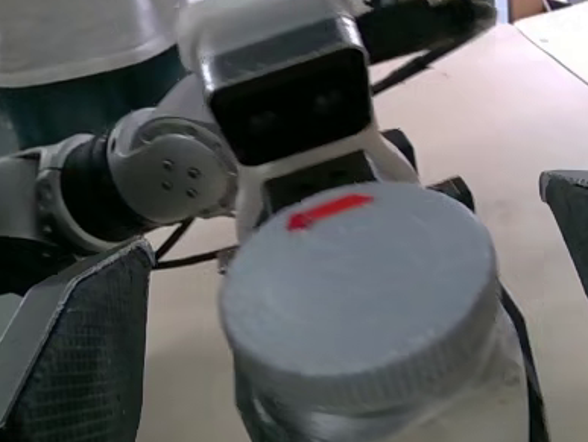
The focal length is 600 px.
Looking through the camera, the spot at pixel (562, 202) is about 9.6cm away.
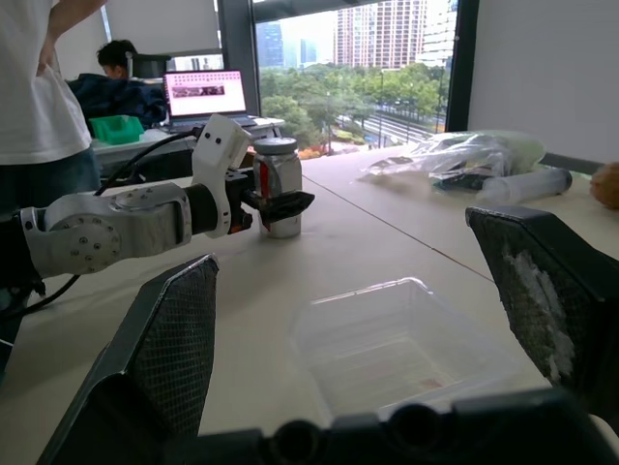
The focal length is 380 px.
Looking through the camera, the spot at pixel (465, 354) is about 25.0cm away.
